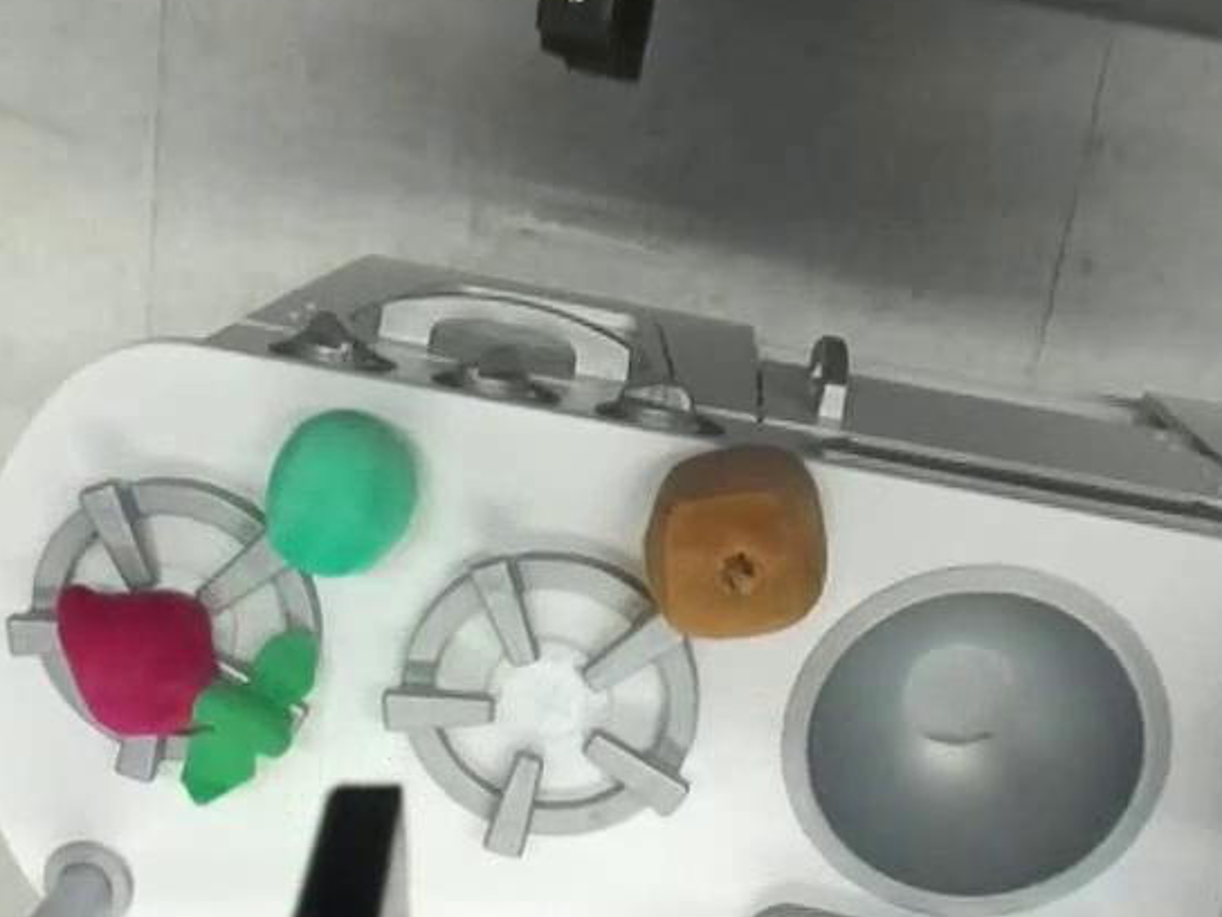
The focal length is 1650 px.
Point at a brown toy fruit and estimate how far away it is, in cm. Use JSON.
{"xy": [733, 547], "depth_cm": 64.6}
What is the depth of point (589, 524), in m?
0.71
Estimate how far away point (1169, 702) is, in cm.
70.5
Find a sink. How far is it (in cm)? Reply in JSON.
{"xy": [980, 812], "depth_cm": 73.5}
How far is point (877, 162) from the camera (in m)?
1.09
